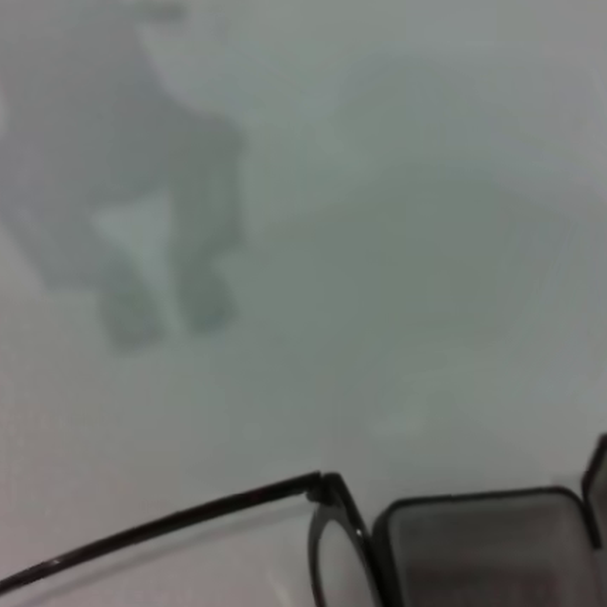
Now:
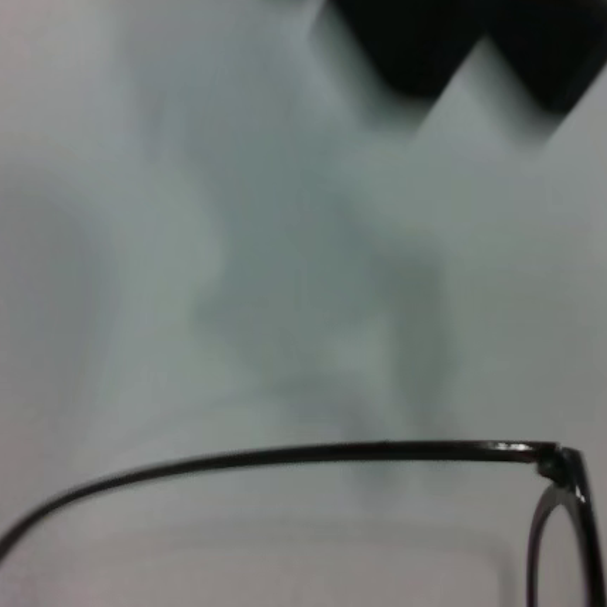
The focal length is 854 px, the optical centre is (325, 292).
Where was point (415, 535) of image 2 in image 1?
[183, 436]
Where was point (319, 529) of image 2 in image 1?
[72, 432]
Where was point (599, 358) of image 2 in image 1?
[427, 245]
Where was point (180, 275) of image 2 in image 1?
out of view
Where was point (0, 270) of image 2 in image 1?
out of view
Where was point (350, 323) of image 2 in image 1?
[140, 205]
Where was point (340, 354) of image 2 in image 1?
[123, 240]
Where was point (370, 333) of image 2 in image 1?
[162, 216]
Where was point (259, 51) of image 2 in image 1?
out of view
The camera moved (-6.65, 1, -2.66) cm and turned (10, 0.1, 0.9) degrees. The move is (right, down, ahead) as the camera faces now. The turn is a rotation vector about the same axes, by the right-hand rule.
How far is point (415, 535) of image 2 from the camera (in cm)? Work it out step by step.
Match in image 1: (183, 436)
Lens distortion: small
With the camera's turn undone = (183, 436) rotated by (-10, -0.1, -0.9) degrees = (178, 598)
Disparity in x = 178 − 415 = -237 px
Pixels from centre = 178 − 325 = -147 px
Depth = (focal length × move right − pixels from centre × move ahead) ÷ disparity = (854 × (-6.65) − (-147) × (-2.66)) ÷ (-237) = (-5679.1 − 391.02) ÷ (-237) = -6070.12 ÷ (-237) = 25.6 cm
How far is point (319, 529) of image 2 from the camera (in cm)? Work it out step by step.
Match in image 1: (72, 432)
Lens distortion: small
With the camera's turn undone = (72, 432) rotated by (-10, -0.1, -0.9) degrees = (62, 596)
Disparity in x = 62 − 319 = -257 px
Pixels from centre = 62 − 325 = -263 px
Depth = (focal length × move right − pixels from centre × move ahead) ÷ disparity = (854 × (-6.65) − (-263) × (-2.66)) ÷ (-257) = (-5679.1 − 699.58) ÷ (-257) = -6378.68 ÷ (-257) = 24.8 cm
